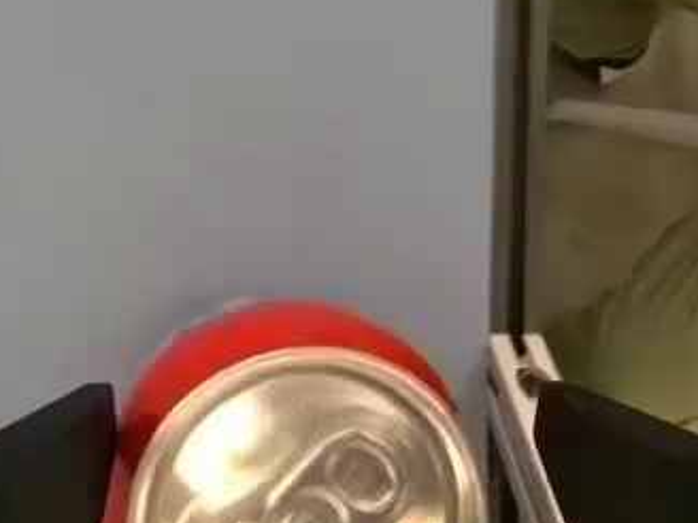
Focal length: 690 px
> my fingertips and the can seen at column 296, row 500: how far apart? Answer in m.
0.014m.
